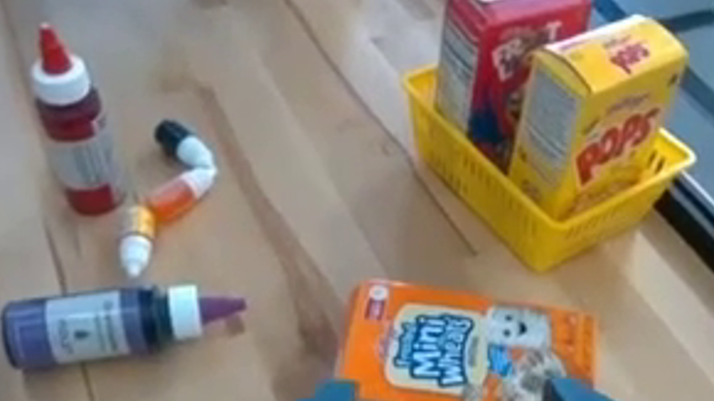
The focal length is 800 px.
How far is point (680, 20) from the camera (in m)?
2.240
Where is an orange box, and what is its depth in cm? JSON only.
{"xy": [451, 355], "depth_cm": 38.3}
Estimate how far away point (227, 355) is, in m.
0.428
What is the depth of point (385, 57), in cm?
60.8
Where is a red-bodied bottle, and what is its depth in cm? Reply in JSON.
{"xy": [84, 158], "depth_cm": 45.5}
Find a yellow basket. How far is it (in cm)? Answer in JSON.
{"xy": [545, 239], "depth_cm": 44.8}
